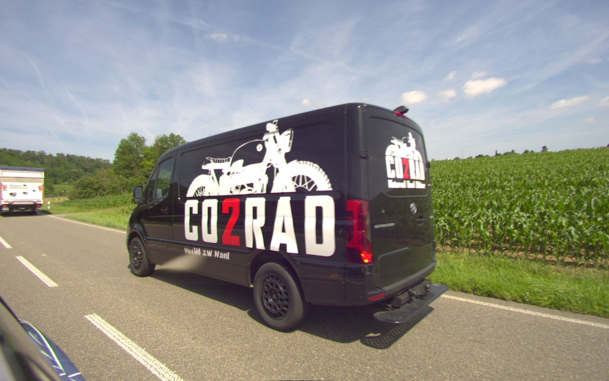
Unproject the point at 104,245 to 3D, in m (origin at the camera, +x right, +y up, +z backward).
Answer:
(-5.99, -1.66, -9.69)

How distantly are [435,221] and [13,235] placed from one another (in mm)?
16198

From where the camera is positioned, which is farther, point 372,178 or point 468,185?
point 372,178

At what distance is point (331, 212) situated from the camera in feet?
9.69

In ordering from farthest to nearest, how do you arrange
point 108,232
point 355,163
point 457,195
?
point 108,232
point 355,163
point 457,195

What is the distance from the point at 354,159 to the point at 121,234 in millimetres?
12372

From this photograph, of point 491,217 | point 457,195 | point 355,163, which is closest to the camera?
point 491,217

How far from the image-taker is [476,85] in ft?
7.43

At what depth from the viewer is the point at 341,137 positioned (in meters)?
3.00

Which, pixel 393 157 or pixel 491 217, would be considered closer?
pixel 491 217

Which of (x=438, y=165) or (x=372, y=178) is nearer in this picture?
(x=438, y=165)

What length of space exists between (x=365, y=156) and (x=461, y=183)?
2.73 ft

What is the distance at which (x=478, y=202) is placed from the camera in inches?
85.0

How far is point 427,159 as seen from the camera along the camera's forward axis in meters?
2.44

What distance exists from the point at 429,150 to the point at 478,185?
437mm

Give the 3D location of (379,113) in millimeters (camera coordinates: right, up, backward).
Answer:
(693, 637, -2746)

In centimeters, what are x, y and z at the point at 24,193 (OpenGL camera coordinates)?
(-1968, -26, -2260)

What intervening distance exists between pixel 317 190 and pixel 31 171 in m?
28.0

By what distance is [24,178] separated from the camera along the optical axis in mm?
22640

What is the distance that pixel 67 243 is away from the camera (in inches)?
401

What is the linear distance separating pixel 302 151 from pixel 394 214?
3.74 feet

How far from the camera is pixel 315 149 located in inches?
125

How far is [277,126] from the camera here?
3.48 meters
